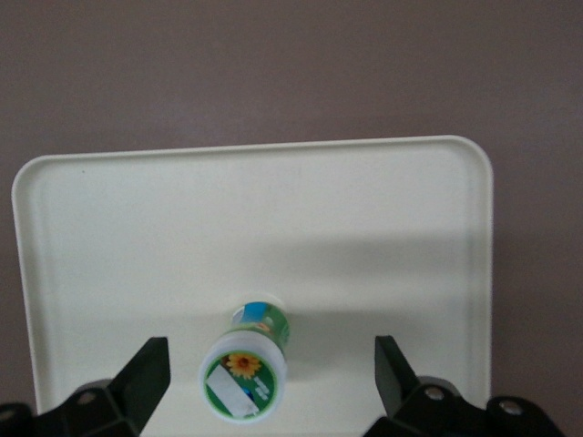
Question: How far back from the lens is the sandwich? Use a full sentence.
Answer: The camera can't see the sandwich from here.

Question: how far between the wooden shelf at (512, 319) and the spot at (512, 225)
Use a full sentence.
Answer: This image doesn't seem to have a wooden shelf in it.

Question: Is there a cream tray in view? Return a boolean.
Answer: True

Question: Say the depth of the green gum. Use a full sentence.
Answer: In camera coordinates, the green gum has a depth of 21.7 cm.

